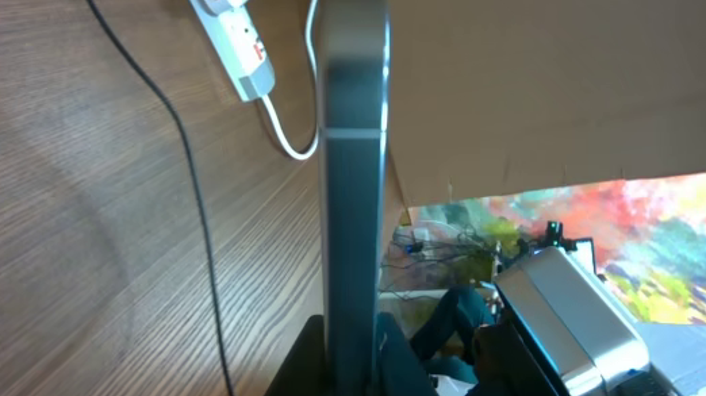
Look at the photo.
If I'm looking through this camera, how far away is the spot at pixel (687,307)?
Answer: 239.4 centimetres
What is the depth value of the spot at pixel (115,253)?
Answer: 34.0 centimetres
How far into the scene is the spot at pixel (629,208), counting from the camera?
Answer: 226.0 centimetres
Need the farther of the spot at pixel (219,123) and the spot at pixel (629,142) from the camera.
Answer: the spot at pixel (629,142)
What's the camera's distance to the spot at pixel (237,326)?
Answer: 45.9 centimetres
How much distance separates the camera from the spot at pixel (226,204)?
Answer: 46.2 centimetres
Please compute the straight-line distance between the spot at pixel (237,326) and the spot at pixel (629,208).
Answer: 237.8 centimetres
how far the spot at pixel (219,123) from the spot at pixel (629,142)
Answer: 72.5 centimetres
